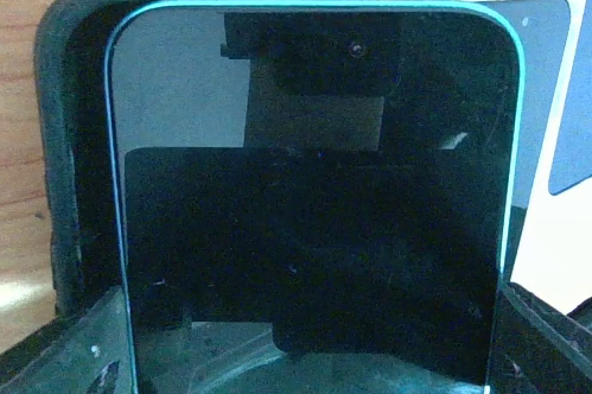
What is the distance that the fingertips are from the phone at pixel (x=312, y=152)?
Options: 1.4in | 0.9in | 2.3in | 3.7in
-> 1.4in
